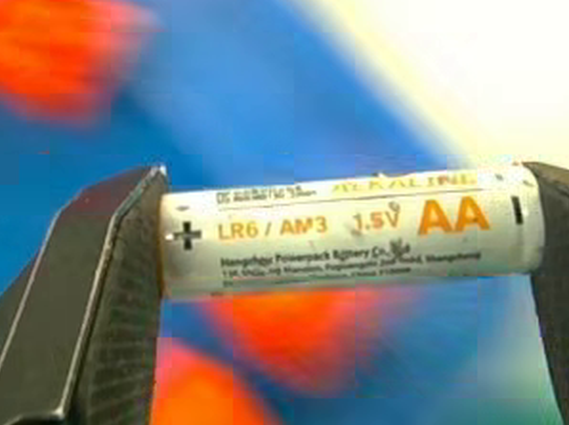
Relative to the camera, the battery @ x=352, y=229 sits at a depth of 4 inches.
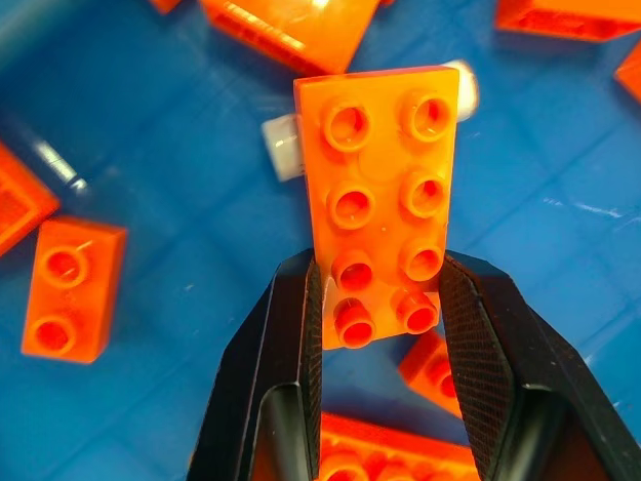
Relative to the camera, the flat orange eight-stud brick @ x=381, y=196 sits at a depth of 3 inches.
